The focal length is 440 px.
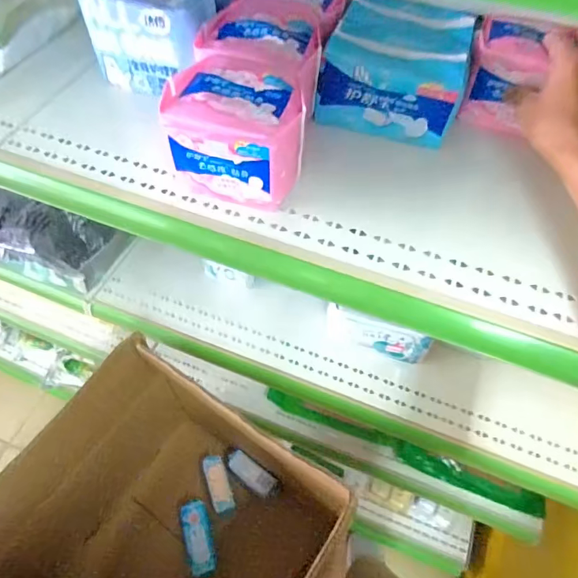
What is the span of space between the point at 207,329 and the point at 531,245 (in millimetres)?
490

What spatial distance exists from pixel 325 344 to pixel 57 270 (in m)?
0.449

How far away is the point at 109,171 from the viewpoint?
0.481 m

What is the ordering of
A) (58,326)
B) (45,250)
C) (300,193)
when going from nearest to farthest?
(300,193) → (45,250) → (58,326)

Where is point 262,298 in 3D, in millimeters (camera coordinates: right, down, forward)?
(-45, 16, 765)

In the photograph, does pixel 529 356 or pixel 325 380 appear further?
pixel 325 380

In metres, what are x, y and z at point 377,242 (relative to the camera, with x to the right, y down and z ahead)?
(0.086, -0.045, 0.434)

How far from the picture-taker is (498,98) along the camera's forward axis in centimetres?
49.6

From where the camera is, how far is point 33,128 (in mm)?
520

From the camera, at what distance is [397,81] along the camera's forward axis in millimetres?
462

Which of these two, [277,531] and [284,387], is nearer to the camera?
[284,387]

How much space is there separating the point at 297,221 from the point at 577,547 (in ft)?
2.687

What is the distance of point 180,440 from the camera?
1.020 meters

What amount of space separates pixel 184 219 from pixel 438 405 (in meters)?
0.468

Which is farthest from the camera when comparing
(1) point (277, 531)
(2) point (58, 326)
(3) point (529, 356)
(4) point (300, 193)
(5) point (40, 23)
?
(2) point (58, 326)

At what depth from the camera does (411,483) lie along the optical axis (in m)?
0.927

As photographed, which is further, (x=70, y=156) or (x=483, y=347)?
(x=70, y=156)

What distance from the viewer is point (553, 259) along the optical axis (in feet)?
1.380

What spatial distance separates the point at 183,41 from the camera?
1.535ft

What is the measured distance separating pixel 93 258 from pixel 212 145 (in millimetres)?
451

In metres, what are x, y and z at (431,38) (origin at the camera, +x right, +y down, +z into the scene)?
(0.158, -0.277, 0.490)

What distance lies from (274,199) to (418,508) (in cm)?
106.6

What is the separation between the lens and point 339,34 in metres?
0.476
